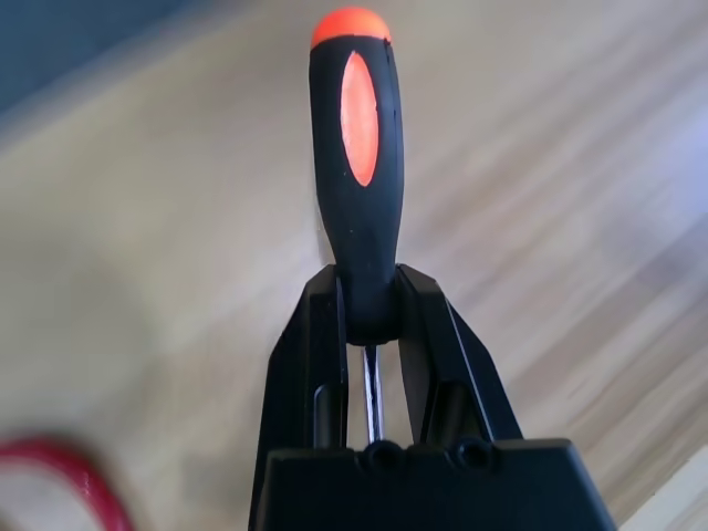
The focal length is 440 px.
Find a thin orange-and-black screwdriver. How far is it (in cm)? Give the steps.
Location: (356, 167)
Opposite edges: (324, 226), (399, 222)
Size in pixels = √((399 - 324)² + (226 - 222)²) = 75 px
True size ≈ 2.1 cm
Depth = focal length × true size / size in pixels = 440 × 2.1 / 75 = 12.3 cm
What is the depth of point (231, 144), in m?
0.17
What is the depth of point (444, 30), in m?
0.17
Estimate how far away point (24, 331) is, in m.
0.15
